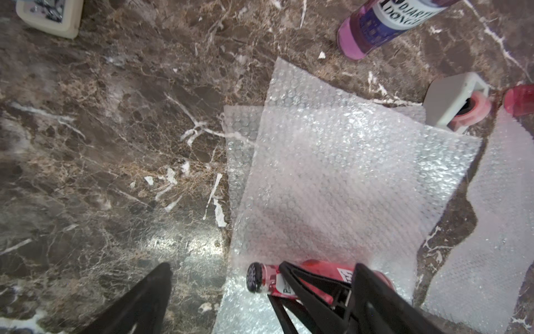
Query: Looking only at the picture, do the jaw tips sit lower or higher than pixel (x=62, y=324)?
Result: In the picture, the jaw tips appear higher than pixel (x=62, y=324).
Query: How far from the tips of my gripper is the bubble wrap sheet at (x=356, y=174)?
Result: The bubble wrap sheet at (x=356, y=174) is 23.8 centimetres away.
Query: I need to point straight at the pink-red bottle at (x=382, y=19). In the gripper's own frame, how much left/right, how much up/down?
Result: The alignment correction needed for the pink-red bottle at (x=382, y=19) in gripper coordinates is 12.7 centimetres right and 12.9 centimetres up.
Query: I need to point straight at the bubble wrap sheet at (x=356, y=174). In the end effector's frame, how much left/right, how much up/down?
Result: To center the bubble wrap sheet at (x=356, y=174) on the tool axis, the gripper moves 14.4 centimetres right and 4.9 centimetres down.
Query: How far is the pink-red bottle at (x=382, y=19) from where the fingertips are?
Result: Approximately 25.3 centimetres.
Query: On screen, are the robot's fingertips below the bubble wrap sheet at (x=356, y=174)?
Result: Yes.
